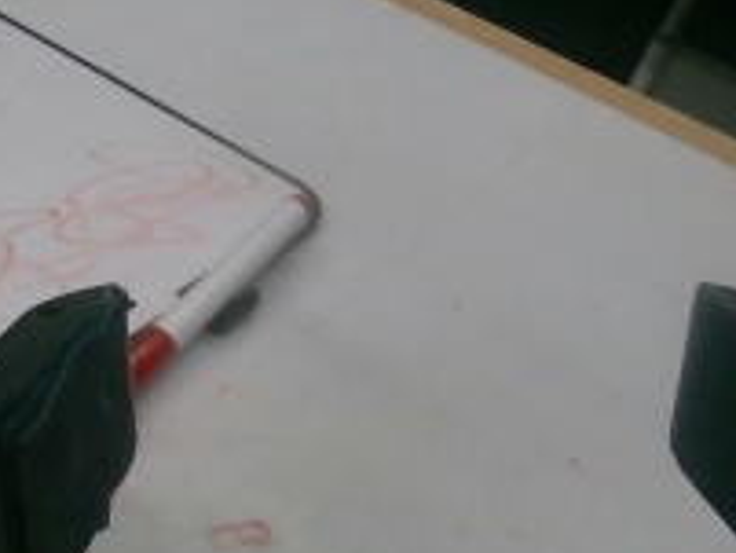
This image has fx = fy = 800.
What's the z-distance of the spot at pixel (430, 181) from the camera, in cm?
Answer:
33.3 centimetres
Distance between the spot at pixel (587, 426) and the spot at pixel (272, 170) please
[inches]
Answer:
5.8 inches
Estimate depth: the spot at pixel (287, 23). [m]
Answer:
0.424 metres
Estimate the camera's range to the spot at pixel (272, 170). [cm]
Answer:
30.1 centimetres
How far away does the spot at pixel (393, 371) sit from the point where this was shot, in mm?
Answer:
238 millimetres
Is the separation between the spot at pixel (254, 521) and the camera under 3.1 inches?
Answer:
No
